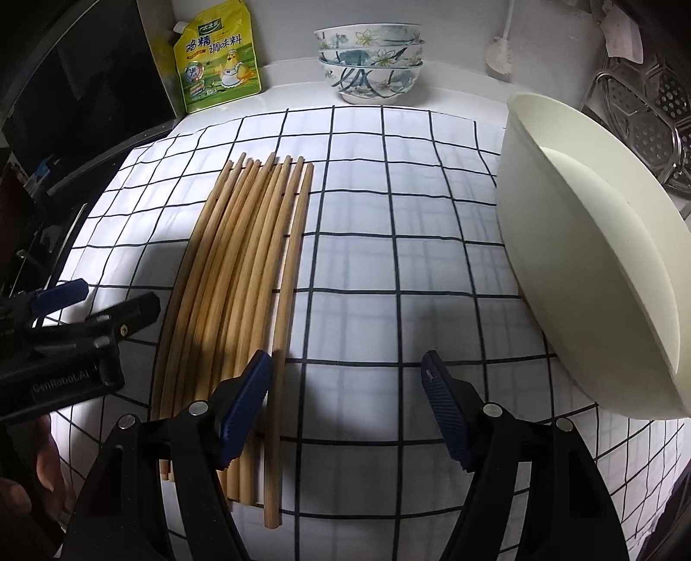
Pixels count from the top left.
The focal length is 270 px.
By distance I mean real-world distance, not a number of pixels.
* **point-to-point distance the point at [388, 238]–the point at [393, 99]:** 203 millimeters
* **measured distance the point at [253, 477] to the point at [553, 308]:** 170 millimeters
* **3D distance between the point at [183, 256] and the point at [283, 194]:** 85 millimeters
